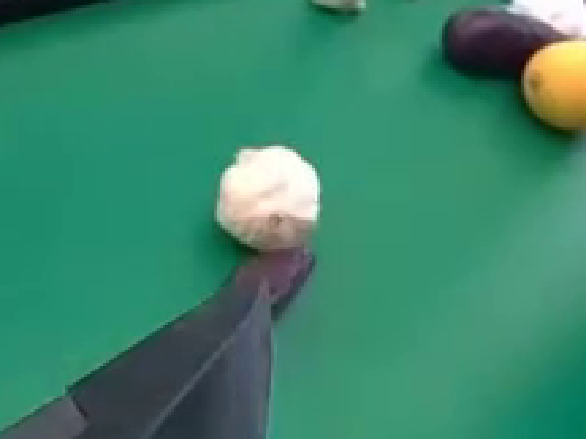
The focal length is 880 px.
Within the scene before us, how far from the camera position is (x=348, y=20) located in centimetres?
56.1

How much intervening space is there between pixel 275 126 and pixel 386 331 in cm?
12.9

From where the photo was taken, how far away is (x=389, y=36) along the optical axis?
0.567 meters

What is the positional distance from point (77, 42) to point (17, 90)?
50 mm

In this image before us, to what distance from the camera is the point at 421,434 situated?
370mm

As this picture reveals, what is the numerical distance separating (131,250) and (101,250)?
0.041ft

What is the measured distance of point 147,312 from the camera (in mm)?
357

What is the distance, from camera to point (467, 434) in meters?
0.379

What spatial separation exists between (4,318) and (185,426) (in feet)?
0.893

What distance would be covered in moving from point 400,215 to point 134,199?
0.140 meters

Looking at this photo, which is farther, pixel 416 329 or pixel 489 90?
pixel 489 90

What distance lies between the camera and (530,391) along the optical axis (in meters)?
0.409

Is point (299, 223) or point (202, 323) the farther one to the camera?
point (299, 223)

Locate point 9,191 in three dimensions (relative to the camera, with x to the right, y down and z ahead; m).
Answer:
(-0.115, -0.012, 0.370)

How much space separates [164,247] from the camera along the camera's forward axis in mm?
382

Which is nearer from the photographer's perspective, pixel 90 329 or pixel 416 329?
pixel 90 329

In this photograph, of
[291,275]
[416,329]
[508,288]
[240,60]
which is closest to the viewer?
[291,275]

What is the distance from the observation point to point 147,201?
394mm

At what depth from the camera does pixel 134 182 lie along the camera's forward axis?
15.70 inches

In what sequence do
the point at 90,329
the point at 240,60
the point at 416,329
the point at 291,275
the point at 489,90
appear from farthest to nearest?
the point at 489,90 > the point at 240,60 > the point at 416,329 > the point at 291,275 > the point at 90,329

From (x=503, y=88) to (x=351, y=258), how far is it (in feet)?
0.741

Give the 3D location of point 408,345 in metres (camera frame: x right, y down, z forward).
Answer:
(0.053, 0.057, 0.399)

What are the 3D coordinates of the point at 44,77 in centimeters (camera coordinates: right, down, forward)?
(-11.5, -6.7, 42.0)
